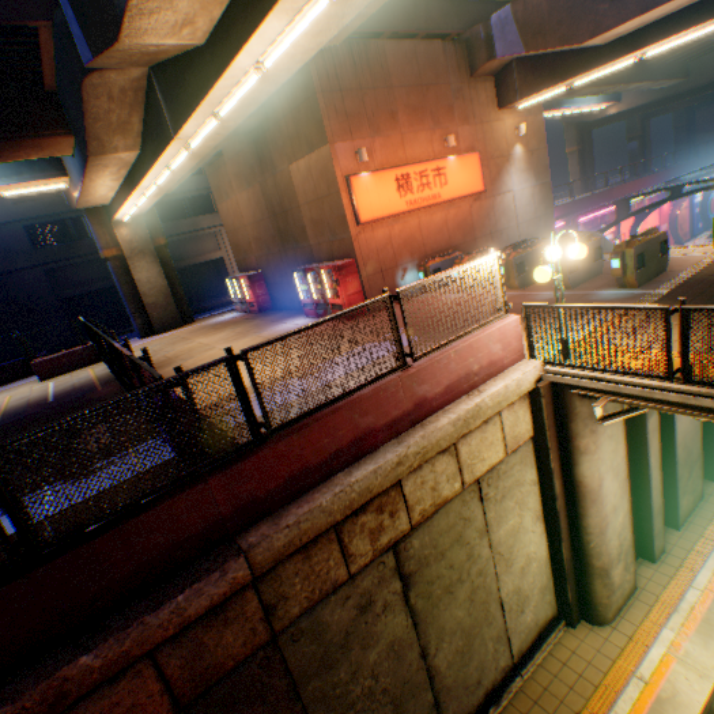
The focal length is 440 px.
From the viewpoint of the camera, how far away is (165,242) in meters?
24.4

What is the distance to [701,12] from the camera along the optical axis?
12.4 meters

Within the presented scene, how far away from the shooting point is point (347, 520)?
6056 mm

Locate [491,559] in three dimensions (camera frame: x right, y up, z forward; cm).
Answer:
(254, -380, 813)

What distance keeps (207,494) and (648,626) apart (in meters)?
9.86

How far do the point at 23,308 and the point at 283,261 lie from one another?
21792 mm

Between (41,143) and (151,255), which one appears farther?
(151,255)

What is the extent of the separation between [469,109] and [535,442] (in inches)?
588

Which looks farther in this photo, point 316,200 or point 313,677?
point 316,200

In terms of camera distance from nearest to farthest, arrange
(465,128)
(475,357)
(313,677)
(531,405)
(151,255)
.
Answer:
(313,677) < (475,357) < (531,405) < (465,128) < (151,255)

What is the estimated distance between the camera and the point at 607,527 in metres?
8.86

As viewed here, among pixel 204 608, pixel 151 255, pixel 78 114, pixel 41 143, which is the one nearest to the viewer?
pixel 204 608

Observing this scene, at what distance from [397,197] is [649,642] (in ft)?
47.1

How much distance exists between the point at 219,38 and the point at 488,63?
13.5 metres

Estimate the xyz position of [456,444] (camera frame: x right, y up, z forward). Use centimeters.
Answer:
(165, -144, 716)

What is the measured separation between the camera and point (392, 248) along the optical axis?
53.0 ft

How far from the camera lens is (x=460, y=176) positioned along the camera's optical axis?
57.2ft

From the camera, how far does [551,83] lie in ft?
53.7

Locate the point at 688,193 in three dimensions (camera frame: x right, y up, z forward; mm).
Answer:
(17804, 8745, 22807)

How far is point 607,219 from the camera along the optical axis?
31643 millimetres

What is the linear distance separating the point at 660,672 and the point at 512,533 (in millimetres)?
3927

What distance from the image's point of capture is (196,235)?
35.6 metres

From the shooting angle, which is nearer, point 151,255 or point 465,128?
point 465,128
